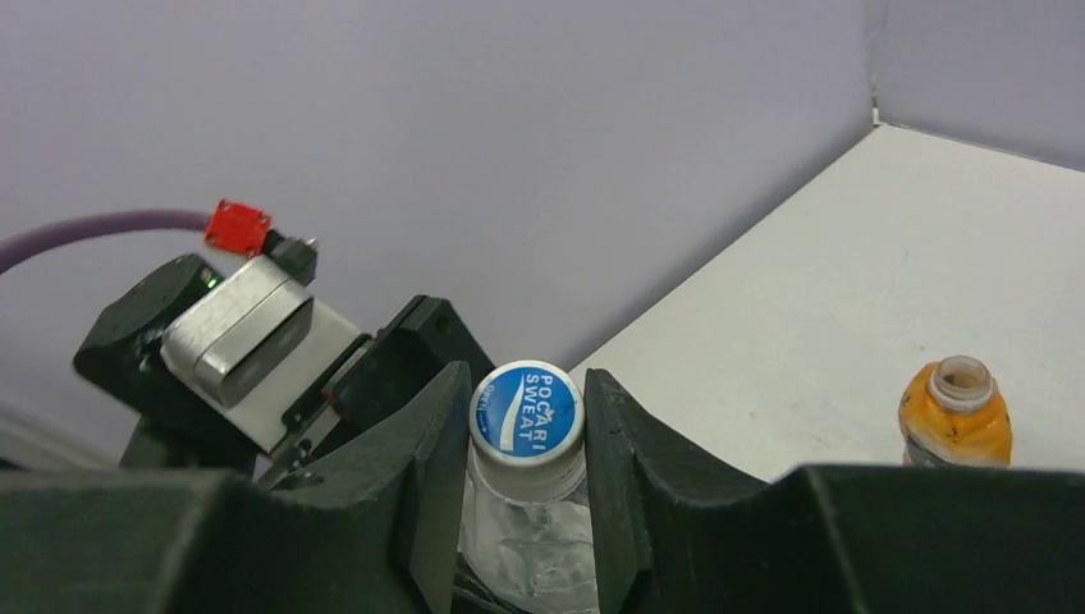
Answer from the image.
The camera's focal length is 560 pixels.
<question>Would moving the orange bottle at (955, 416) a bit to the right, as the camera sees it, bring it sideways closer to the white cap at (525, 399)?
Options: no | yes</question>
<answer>no</answer>
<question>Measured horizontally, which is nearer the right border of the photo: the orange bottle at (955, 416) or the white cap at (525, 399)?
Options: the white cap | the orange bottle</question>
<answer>the orange bottle</answer>
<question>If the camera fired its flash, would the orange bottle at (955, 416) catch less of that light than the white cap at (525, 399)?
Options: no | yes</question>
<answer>yes</answer>
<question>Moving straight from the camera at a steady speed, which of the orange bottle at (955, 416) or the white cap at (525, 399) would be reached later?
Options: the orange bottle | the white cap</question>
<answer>the orange bottle</answer>
